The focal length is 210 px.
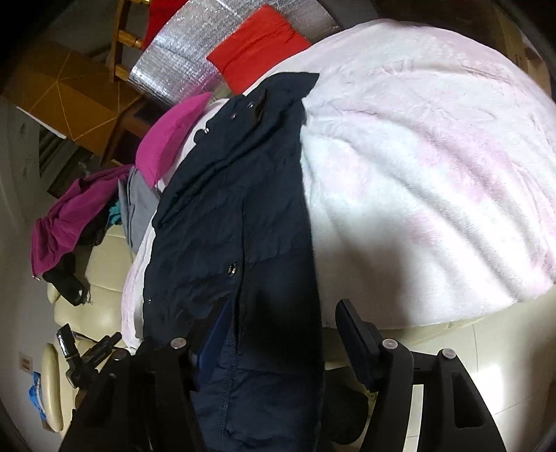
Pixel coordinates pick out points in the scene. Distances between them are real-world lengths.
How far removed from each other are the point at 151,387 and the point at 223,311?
0.185 feet

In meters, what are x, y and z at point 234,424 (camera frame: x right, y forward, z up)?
(-0.035, 0.113, -0.133)

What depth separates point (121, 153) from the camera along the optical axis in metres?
0.93

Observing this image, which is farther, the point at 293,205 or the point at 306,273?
the point at 293,205

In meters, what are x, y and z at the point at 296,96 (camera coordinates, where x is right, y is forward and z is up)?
(0.022, 0.249, 0.208)

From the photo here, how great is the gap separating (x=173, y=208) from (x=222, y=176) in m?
0.20

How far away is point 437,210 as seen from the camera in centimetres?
12.3

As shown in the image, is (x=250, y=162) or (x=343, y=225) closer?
(x=343, y=225)

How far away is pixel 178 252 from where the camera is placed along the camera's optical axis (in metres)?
0.32

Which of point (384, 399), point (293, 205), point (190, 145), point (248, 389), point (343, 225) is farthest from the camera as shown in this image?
point (190, 145)

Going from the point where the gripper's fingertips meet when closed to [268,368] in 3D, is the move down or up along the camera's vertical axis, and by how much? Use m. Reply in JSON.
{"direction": "down", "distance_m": 0.053}

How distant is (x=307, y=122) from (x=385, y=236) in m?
0.19

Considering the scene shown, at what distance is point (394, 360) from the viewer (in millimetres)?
63

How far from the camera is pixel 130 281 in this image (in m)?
0.67

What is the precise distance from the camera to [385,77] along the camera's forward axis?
0.640ft

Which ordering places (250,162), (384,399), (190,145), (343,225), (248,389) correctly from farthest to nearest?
1. (190,145)
2. (250,162)
3. (343,225)
4. (248,389)
5. (384,399)

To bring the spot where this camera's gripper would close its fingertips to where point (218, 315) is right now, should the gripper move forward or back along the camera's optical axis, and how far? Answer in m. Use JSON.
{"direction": "back", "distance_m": 0.029}

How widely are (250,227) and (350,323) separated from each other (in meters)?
0.15

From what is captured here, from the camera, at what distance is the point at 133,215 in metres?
0.77

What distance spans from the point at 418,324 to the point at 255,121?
0.32 metres

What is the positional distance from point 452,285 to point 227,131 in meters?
0.39

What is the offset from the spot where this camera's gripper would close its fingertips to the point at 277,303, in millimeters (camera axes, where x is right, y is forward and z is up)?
(-4, 31, -9)

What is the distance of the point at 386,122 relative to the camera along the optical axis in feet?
0.55

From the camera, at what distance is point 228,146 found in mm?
320

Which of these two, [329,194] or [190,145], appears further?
[190,145]

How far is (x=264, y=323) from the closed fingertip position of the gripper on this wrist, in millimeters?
40

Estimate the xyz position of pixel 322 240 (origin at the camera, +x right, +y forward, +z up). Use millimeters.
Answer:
(33, 171, 3)
